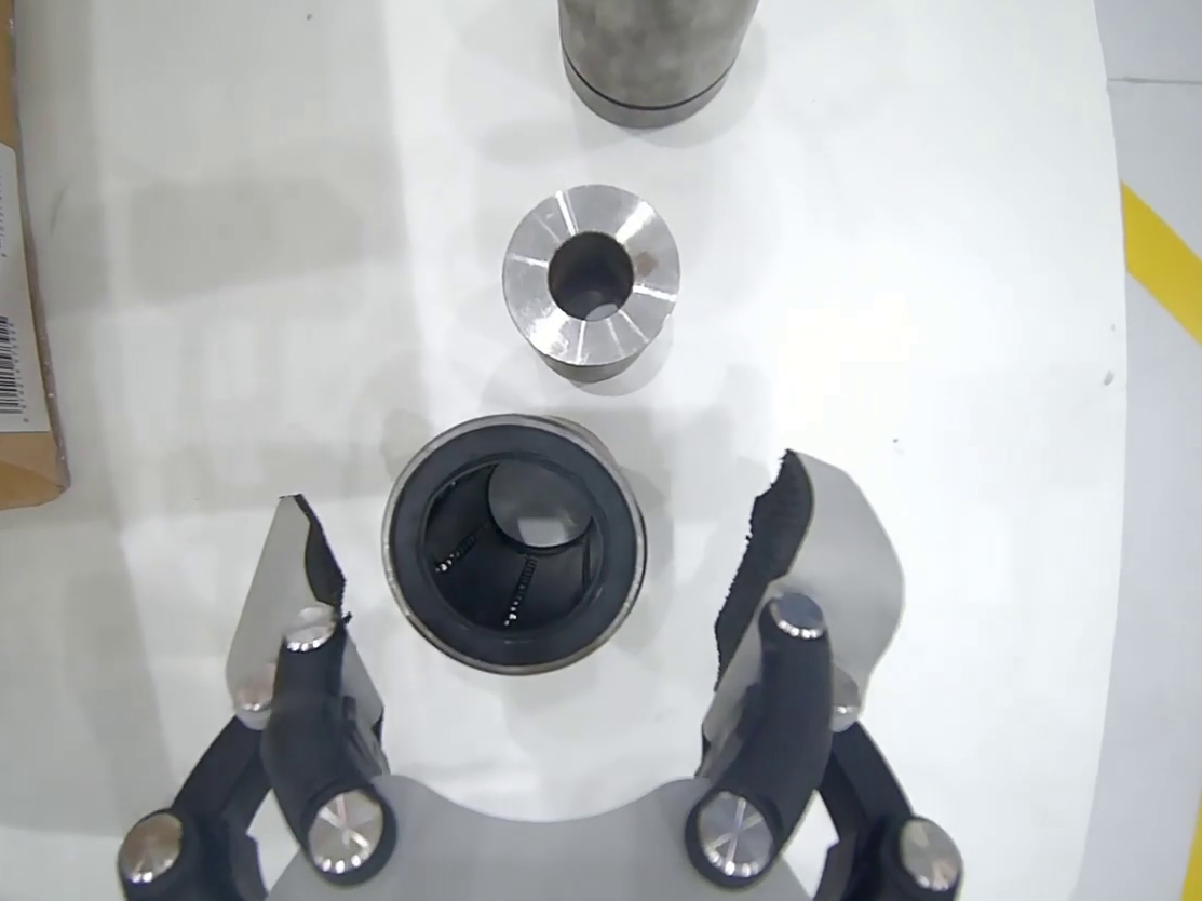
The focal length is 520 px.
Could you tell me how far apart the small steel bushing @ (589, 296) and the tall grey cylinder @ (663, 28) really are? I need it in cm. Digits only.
6.3
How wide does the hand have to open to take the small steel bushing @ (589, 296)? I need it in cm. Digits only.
3.8
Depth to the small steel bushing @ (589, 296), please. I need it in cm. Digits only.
11.3
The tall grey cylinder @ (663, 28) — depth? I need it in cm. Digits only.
10.8
